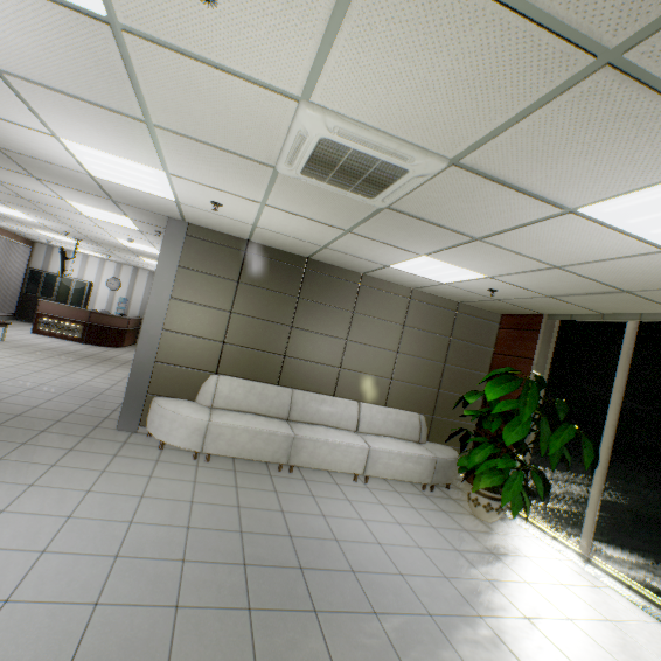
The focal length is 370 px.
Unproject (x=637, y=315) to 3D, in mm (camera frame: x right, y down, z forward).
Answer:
(4046, -190, 5064)

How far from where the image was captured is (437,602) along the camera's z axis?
327 cm

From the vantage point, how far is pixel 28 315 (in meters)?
14.7

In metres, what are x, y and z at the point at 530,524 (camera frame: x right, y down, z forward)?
(3.03, 2.95, 5.74)

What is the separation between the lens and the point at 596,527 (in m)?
5.08

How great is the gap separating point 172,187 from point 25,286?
14715 millimetres

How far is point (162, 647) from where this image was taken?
2.17 metres

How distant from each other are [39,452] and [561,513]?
6983mm

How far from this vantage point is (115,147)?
342 cm

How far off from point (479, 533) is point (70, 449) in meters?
5.30

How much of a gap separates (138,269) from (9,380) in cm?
1064

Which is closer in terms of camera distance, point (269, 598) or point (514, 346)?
point (269, 598)

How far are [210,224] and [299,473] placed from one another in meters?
3.92

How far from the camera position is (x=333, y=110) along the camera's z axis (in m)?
2.16

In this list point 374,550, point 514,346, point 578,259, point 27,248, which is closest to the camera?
point 578,259

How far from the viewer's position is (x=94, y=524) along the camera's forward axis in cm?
314

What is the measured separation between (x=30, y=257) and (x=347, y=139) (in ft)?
58.9

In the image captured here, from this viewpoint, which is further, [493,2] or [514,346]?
[514,346]

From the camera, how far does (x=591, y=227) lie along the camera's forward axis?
9.50 feet

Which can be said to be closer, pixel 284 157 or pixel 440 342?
pixel 284 157

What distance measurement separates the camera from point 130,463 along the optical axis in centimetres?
449

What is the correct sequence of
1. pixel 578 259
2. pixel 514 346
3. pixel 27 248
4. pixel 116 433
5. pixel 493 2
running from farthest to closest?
1. pixel 27 248
2. pixel 514 346
3. pixel 116 433
4. pixel 578 259
5. pixel 493 2

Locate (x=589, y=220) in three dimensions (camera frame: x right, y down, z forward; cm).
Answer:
(189, -81, 280)
